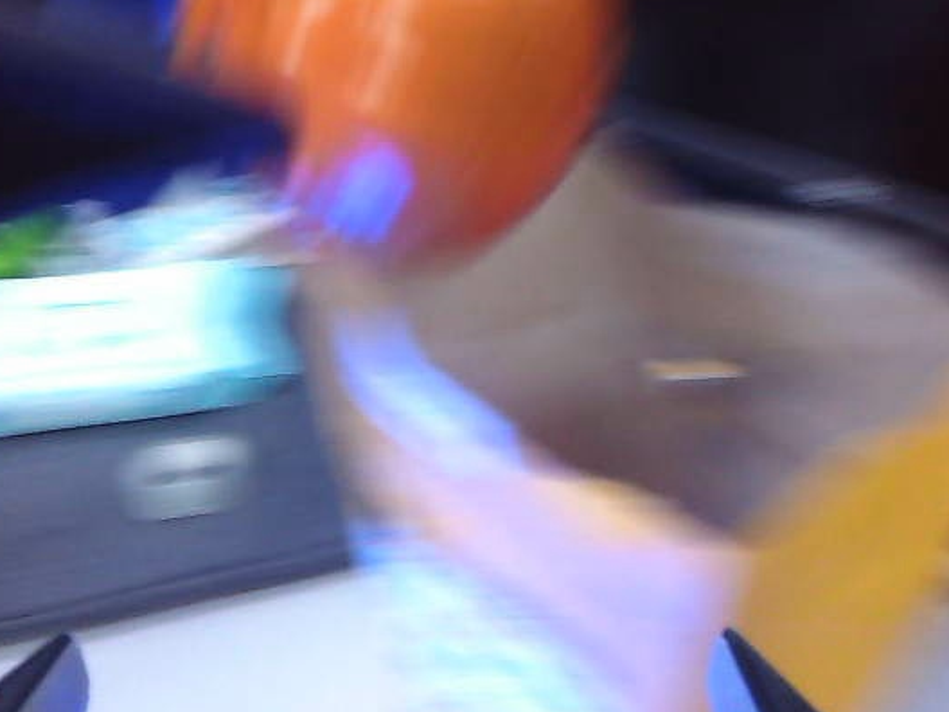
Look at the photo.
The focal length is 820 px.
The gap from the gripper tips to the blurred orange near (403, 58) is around 8.7 cm.
